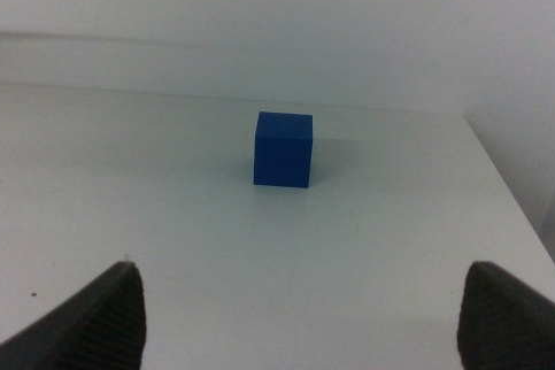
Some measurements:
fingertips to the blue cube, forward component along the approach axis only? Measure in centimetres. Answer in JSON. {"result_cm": 33.3}
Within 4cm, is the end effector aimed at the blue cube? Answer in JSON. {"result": false}
